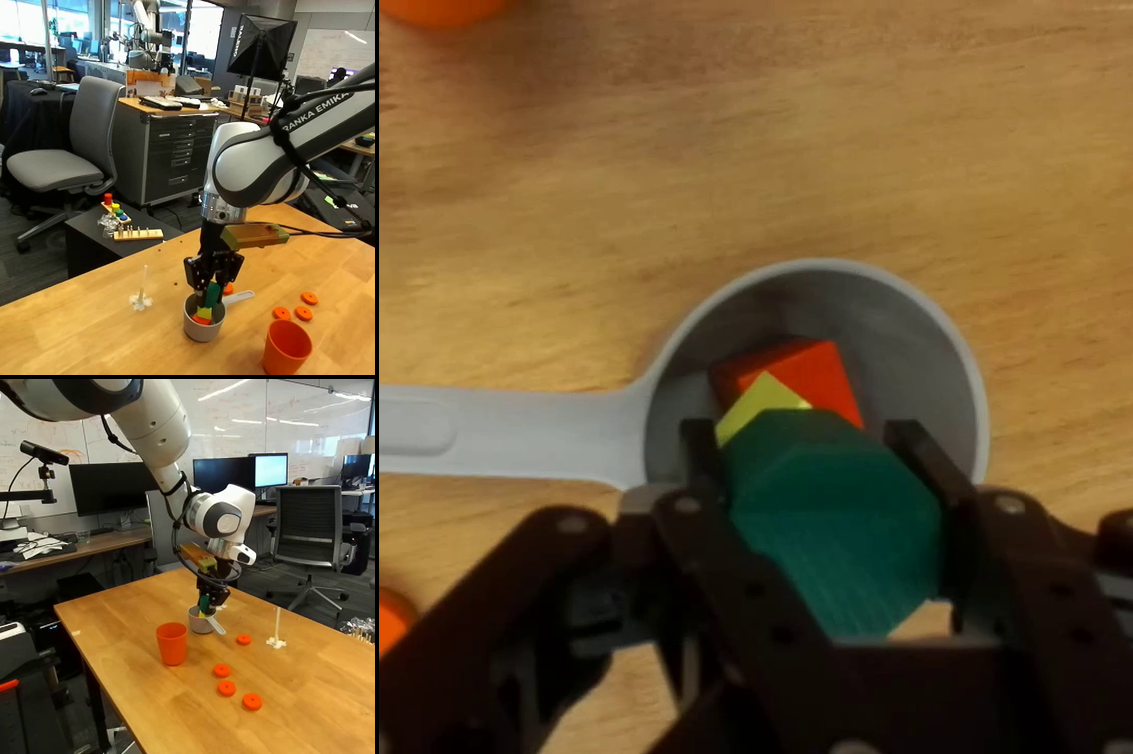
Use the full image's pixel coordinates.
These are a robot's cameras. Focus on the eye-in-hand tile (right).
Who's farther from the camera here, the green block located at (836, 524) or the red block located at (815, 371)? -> the red block
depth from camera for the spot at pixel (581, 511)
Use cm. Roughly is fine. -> 12 cm
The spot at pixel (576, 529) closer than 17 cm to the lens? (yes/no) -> yes
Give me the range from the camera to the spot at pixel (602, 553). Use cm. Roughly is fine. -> 12 cm
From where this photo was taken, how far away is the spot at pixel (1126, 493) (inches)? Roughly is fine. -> 11 in
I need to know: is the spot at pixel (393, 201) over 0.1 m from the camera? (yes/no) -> yes
